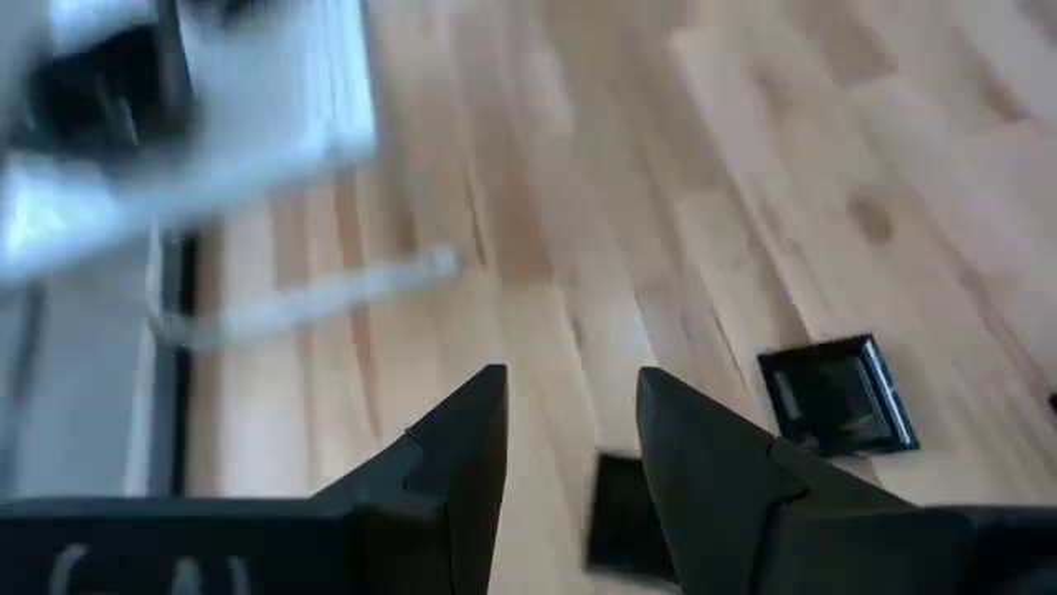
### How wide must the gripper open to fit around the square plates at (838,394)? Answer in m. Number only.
0.063

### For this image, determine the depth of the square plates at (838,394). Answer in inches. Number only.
11.2

